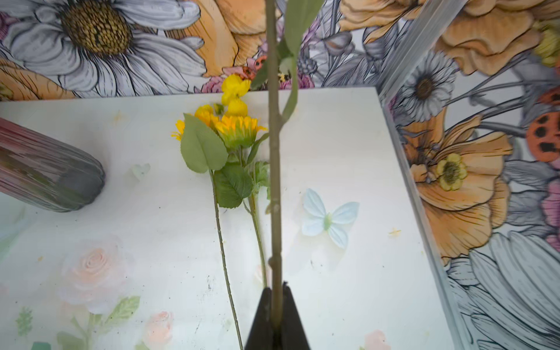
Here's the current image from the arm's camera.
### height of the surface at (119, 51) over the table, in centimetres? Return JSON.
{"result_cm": 9.9}

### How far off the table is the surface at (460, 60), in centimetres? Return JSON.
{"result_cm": 14.4}

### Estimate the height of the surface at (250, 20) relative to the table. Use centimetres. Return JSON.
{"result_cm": 14.2}

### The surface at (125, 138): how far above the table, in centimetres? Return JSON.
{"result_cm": 0.0}

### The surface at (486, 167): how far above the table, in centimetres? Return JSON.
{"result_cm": 10.8}

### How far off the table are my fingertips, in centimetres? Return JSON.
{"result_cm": 25.9}

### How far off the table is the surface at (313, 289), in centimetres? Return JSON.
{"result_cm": 0.0}

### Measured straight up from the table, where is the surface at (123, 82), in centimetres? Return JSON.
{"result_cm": 3.5}

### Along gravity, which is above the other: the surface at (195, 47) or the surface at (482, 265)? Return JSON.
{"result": "surface at (195, 47)"}

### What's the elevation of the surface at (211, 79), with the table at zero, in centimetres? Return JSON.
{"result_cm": 3.0}

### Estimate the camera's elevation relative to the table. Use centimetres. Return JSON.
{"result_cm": 36.6}

